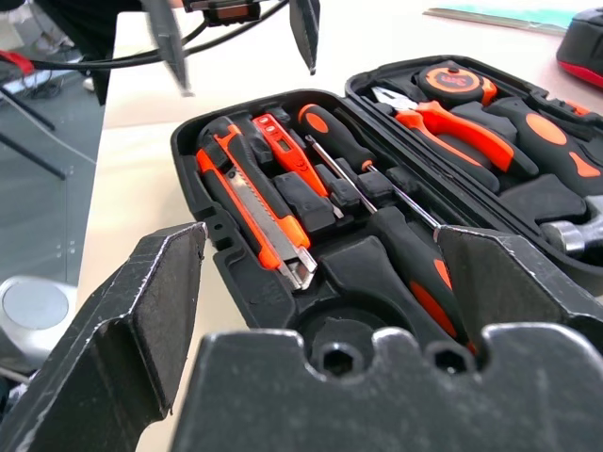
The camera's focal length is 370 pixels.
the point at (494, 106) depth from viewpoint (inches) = 11.6
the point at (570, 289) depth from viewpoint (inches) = 2.4
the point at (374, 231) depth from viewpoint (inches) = 8.5
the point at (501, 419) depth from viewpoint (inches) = 1.5
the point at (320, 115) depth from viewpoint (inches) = 11.5
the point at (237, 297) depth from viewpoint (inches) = 7.0
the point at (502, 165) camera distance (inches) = 10.0
